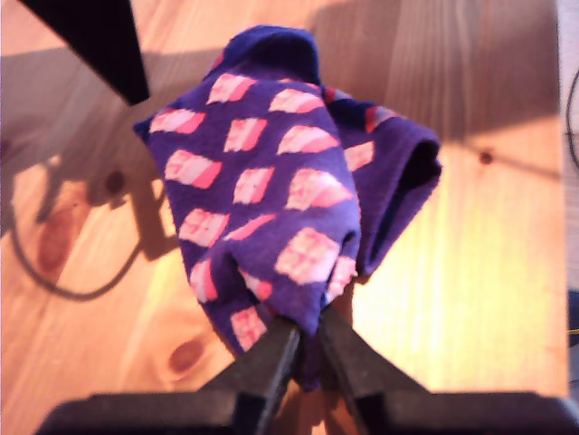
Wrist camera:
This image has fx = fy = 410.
> I'd like the distance from the camera to pixel x=425, y=264. In m, please. Number only.
0.18
> depth check: pixel x=93, y=236 beyond pixel x=94, y=408?
yes
> How far off is pixel x=42, y=172 from whoever took this picture? In m, please. Number only.
0.23
> Distance of pixel x=500, y=91 from the lens? In m, please. Number only.
0.21
> What is the distance between the camera and pixel x=443, y=82? In m, please. Number only.
0.22
